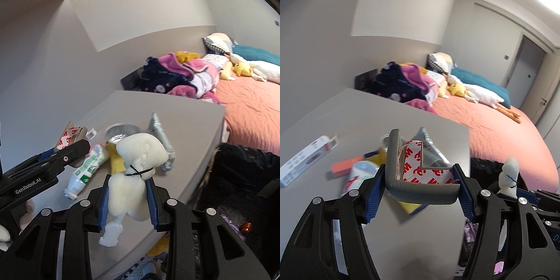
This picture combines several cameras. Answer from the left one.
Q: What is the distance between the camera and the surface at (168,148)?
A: 248 millimetres
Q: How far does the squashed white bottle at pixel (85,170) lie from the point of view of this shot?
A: 254 millimetres
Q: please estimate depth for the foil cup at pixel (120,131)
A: 317 millimetres
